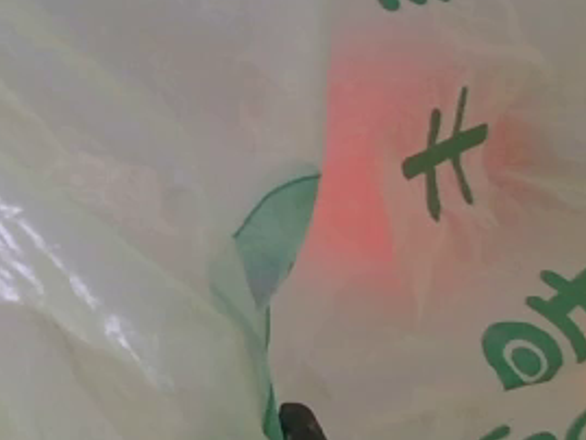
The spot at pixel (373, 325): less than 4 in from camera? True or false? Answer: false
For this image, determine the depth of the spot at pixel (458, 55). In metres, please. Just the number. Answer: 0.243
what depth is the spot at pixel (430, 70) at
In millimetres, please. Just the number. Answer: 244
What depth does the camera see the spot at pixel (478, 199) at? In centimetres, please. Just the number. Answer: 24.2
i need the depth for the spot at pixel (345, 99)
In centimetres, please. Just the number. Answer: 24.5
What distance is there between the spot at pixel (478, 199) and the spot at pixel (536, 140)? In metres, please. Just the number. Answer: 0.023
